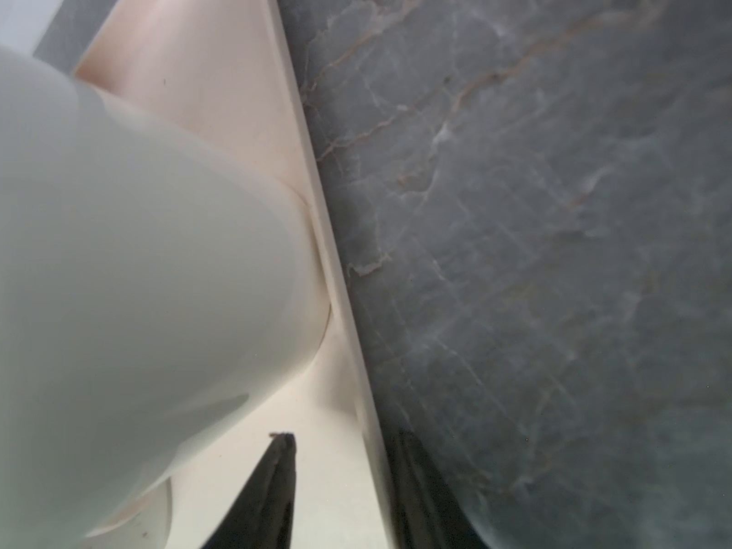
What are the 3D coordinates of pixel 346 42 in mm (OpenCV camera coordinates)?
(-7, -73, 102)

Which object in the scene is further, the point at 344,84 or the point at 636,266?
the point at 344,84

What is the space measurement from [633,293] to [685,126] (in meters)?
0.033

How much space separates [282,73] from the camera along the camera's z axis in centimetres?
10.7

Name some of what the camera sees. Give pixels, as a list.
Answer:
- white mug [81, 285]

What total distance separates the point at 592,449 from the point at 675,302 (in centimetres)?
3.6

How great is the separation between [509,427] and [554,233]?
0.048 meters

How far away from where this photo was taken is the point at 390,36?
96mm

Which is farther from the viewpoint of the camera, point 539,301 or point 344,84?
point 344,84

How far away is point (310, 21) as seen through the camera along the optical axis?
108 mm

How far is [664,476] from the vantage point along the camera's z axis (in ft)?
0.233

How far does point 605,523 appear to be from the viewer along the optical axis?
7.6 cm

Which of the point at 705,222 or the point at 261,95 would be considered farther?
the point at 261,95

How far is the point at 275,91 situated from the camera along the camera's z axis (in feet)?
0.383

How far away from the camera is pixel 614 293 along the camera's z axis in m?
0.074

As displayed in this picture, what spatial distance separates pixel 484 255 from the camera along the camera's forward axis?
86 millimetres

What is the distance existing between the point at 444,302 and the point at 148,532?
0.583ft

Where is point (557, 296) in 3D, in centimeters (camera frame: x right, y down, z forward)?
(4.6, 0.5, 7.9)
